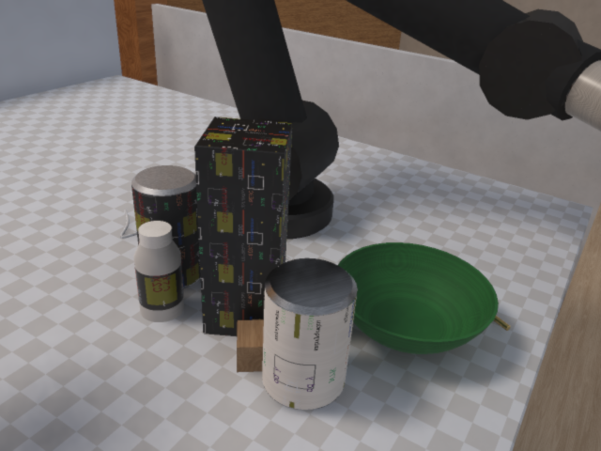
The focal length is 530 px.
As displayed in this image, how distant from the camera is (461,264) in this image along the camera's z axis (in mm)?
572

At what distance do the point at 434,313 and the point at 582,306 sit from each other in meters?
1.332

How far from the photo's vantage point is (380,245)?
1.943 ft

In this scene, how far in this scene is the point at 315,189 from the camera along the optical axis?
29.14 inches

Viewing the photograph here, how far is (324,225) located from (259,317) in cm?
22.7

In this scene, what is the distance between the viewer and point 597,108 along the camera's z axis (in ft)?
1.804

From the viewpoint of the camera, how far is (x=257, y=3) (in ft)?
1.983

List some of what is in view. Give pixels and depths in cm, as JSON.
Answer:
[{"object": "bottle", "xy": [159, 272], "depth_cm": 50.9}, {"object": "box", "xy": [240, 216], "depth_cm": 45.7}, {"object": "bowl", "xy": [419, 297], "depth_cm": 58.6}, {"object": "can", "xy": [307, 332], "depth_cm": 40.4}]

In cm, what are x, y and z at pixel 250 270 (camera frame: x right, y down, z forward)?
(-4.5, 4.0, 48.4)

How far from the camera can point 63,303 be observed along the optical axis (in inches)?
21.87

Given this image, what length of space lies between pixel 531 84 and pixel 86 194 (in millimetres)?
596

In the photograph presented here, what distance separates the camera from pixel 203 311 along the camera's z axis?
512 millimetres

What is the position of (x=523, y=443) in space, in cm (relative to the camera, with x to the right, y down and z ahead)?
(50.9, 49.6, 120.1)

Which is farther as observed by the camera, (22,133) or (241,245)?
(22,133)

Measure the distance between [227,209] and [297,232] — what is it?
23.6 cm

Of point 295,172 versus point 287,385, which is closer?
point 287,385

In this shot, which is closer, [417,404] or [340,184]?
[417,404]

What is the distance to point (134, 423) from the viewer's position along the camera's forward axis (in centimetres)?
43.3
